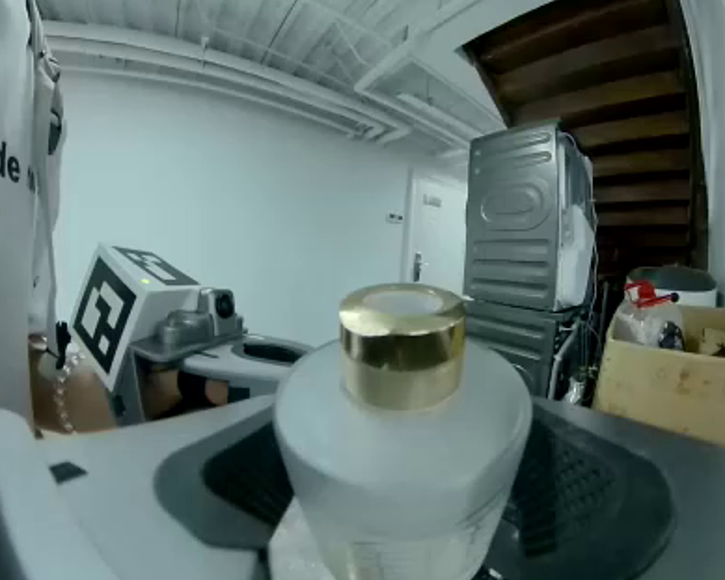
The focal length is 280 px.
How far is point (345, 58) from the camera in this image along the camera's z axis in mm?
1760

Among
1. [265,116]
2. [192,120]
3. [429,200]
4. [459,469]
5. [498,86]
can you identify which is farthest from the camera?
[429,200]

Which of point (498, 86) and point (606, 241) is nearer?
point (498, 86)

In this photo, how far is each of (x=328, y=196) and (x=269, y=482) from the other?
8.352ft

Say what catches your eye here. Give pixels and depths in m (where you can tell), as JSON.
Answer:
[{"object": "grey metal appliance", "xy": [530, 248], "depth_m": 1.030}, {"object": "cardboard box", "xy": [696, 377]}, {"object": "frosted glass bottle", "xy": [403, 470]}]

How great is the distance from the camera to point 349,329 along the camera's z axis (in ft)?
0.199

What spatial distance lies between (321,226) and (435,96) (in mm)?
1490

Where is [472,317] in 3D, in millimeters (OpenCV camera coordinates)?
(530, 143, 1300)

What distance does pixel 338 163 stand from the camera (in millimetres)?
2434

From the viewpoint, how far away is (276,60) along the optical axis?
183.0cm

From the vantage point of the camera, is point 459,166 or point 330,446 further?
point 459,166

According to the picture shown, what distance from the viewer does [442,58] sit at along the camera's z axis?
1.370m

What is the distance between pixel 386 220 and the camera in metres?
2.789

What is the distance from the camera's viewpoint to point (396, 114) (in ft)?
7.128

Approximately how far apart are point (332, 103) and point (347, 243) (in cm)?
121.5

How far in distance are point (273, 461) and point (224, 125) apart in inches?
97.78

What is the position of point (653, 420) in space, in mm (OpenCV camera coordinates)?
(744, 377, 481)

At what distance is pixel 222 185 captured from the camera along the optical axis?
6.539ft
